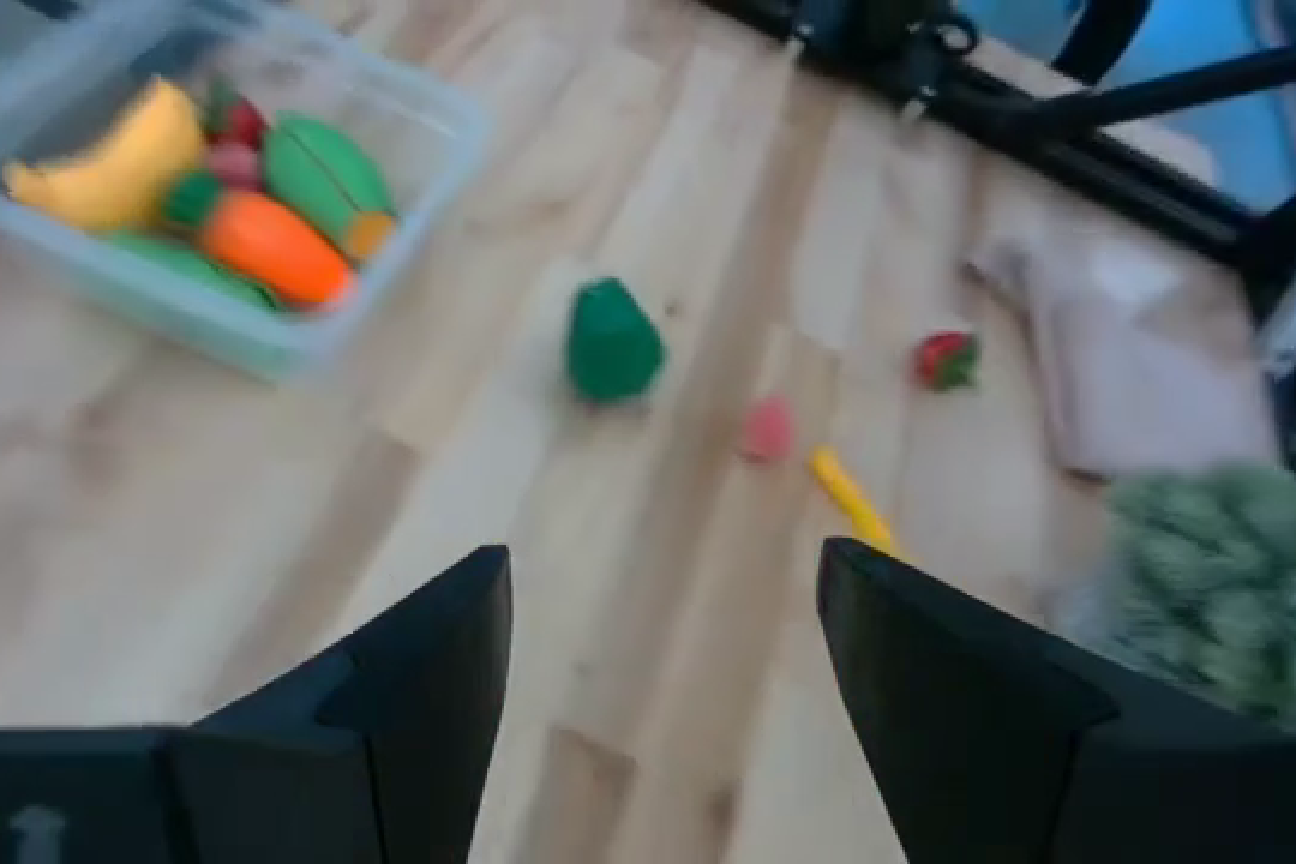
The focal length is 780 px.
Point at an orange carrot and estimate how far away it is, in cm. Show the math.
Pixel: (255, 236)
Endpoints: (242, 273), (284, 205)
Span in the image = √((284 - 242)² + (273 - 205)²) = 80 px
True span ≈ 3.6 cm
Depth = focal length · true span / span in the image = 780 · 3.6 / 80 = 35.1 cm
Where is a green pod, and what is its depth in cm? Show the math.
Pixel: (325, 178)
Endpoints: (298, 212), (352, 142)
Span in the image = √((352 - 298)² + (212 - 142)²) = 88 px
True span ≈ 4.2 cm
Depth = focal length · true span / span in the image = 780 · 4.2 / 88 = 37.2 cm
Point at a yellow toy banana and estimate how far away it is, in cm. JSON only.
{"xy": [99, 188], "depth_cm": 32.5}
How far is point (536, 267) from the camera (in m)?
0.424
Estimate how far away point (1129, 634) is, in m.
0.313
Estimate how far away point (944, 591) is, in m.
0.087
